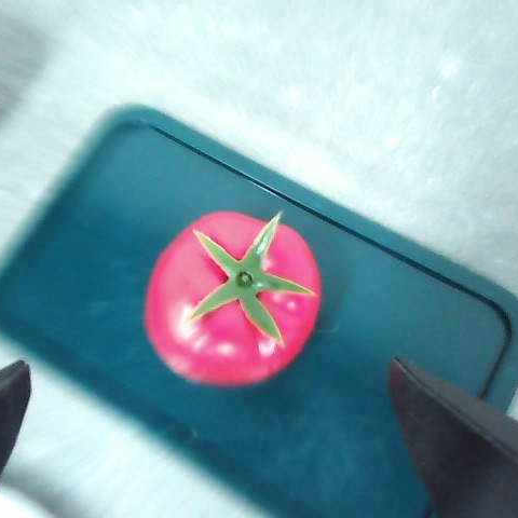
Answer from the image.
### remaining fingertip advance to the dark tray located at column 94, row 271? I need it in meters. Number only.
0.15

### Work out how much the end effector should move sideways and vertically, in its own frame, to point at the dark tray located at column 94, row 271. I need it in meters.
left: 0.07 and down: 0.04

